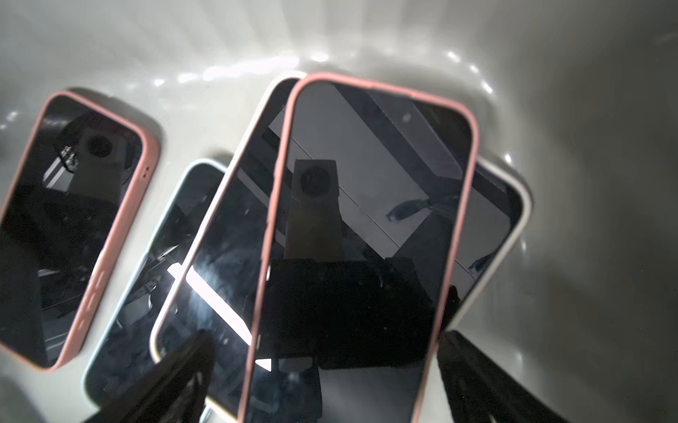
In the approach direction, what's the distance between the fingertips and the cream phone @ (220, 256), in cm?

Approx. 3.2 cm.

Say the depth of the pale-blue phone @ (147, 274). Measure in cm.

Approx. 13.1 cm.

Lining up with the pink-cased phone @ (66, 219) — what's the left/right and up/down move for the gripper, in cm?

15.6 cm left and 2.1 cm up.

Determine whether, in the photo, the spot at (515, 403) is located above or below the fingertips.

Below.

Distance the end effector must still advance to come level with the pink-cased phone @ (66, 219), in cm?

Approx. 5.7 cm.

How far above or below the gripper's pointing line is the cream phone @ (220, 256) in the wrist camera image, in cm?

1.6 cm up.

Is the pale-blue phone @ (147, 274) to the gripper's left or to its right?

Left.

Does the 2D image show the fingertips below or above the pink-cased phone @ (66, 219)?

Below.

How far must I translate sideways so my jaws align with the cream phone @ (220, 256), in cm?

5.5 cm left.

